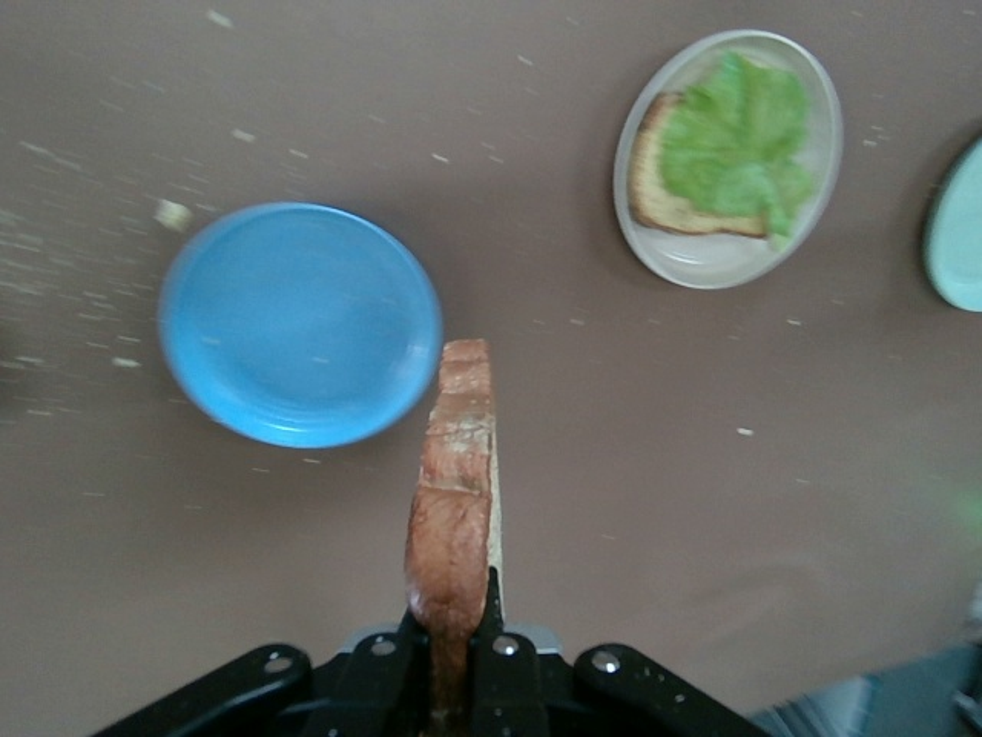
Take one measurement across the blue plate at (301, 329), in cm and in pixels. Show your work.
True span ≈ 19.5 cm
Edges: (300, 204), (300, 447)
Span in the image = 447 - 204 = 243 px
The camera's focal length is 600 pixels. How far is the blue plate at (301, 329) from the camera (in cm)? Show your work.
Distance from the camera = focal length * true span / span in the image = 600 * 19.5 / 243 = 48.1 cm
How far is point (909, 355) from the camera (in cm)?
64.1
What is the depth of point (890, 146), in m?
0.529
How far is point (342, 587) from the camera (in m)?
0.594
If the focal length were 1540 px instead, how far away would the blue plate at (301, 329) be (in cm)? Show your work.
Distance from the camera = focal length * true span / span in the image = 1540 * 19.5 / 243 = 123.6 cm
